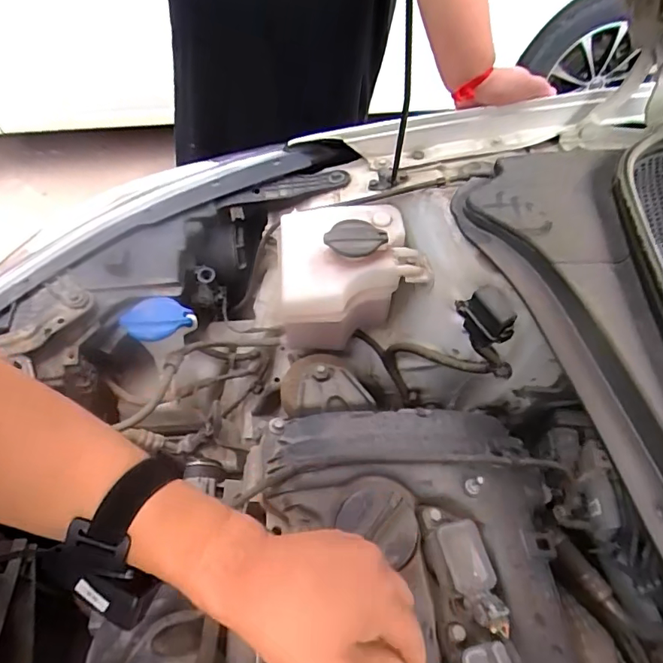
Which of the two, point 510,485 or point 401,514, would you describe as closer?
point 401,514

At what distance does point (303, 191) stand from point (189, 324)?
23.8 centimetres

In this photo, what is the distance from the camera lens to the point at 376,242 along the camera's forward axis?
565 mm

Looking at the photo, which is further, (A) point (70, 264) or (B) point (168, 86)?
(B) point (168, 86)

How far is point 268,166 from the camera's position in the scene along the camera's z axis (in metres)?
0.679

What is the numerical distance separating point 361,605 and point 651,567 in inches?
15.70

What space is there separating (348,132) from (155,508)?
540 mm

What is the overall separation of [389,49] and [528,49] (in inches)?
27.97

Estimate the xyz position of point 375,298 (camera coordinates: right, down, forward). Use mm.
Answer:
(54, -40, 614)

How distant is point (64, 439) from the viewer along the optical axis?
297mm

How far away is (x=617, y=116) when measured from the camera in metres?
0.637

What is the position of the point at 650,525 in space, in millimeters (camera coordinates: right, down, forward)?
(224, 136, 353)

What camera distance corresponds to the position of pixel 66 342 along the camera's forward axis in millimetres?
604

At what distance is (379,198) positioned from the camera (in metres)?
0.640

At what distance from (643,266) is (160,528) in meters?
0.449

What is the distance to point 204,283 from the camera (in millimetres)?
688

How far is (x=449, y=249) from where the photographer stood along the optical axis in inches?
22.31

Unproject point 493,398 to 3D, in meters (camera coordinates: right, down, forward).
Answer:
(0.204, 0.084, 0.633)

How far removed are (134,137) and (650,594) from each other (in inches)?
65.75

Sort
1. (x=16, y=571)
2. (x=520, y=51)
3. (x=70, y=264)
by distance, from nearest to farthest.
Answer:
(x=16, y=571), (x=70, y=264), (x=520, y=51)

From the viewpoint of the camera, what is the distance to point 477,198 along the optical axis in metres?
0.543

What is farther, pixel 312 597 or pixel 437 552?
pixel 437 552

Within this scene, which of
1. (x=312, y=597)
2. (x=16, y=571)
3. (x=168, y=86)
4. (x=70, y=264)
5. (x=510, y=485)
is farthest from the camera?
(x=168, y=86)
